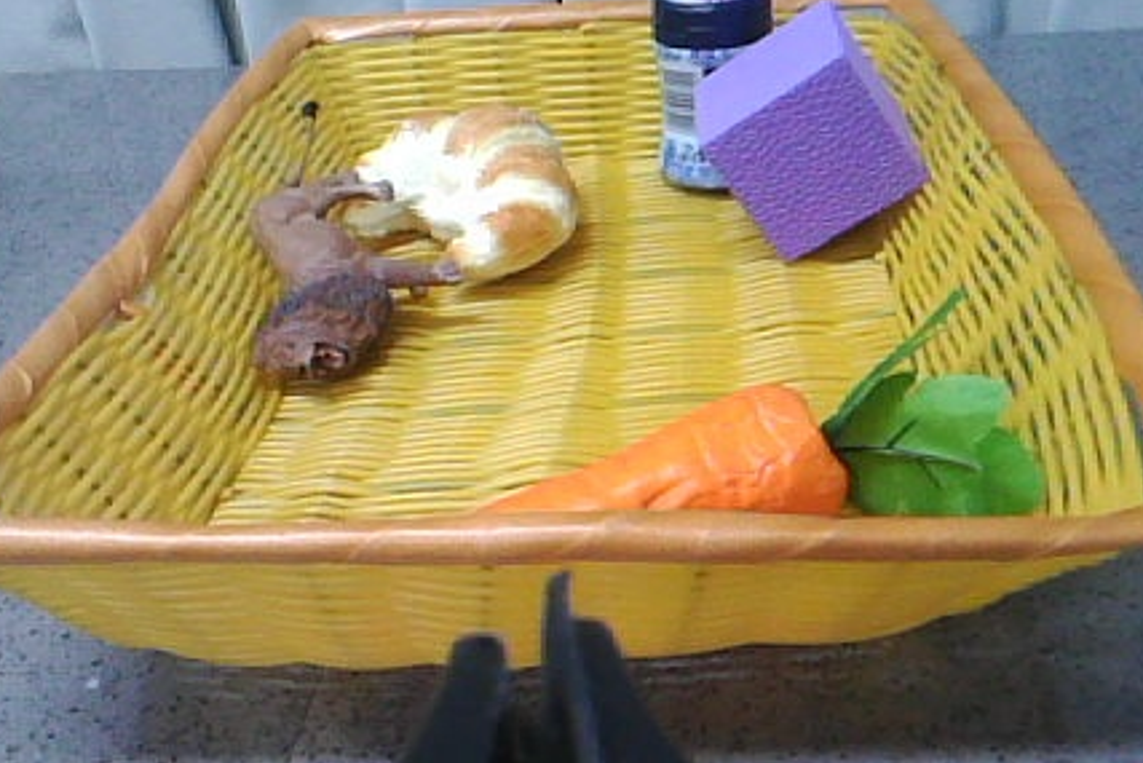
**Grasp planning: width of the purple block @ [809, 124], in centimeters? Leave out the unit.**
6.3

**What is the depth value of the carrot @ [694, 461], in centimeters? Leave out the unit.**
32.4

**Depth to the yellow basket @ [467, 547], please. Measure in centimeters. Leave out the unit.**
26.9

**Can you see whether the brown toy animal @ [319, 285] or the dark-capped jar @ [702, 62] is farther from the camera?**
dark-capped jar

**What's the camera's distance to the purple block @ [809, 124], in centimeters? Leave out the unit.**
46.0

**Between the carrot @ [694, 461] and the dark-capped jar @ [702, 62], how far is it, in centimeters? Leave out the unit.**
24.5

